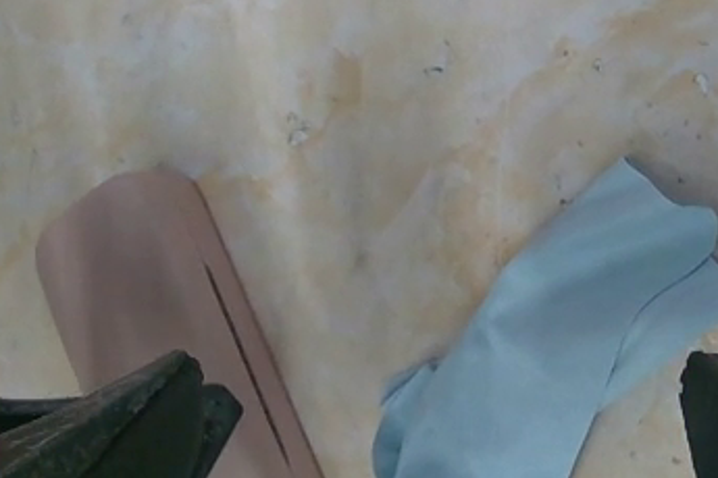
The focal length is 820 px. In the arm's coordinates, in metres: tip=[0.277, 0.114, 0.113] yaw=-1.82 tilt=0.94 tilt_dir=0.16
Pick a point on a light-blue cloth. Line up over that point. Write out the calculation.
Light-blue cloth: pixel (619, 285)
Going straight down, the gripper lands at: (600, 318)
Offset right in the image ≈ 0.004 m
Offset up in the image ≈ 0.009 m
Image right, in the arm's axes = (cos(yaw), sin(yaw)) = (cos(-1.82), sin(-1.82)) = (-0.247, -0.969)
Image up, in the arm's axes = (-sin(yaw), cos(yaw)) = (0.969, -0.247)
Move = offset right · image right + offset up · image up = 0.004 · (-0.247, -0.969) + 0.009 · (0.969, -0.247) = (0.008, -0.006) m
Target = tip + move = (0.277, 0.114) + (0.008, -0.006) = (0.285, 0.108) m
Length of the move = √(0.008² + (-0.006)²) = 0.010 m
Already lined up (within 0.02 m)? 0.010 < 0.02, so yes
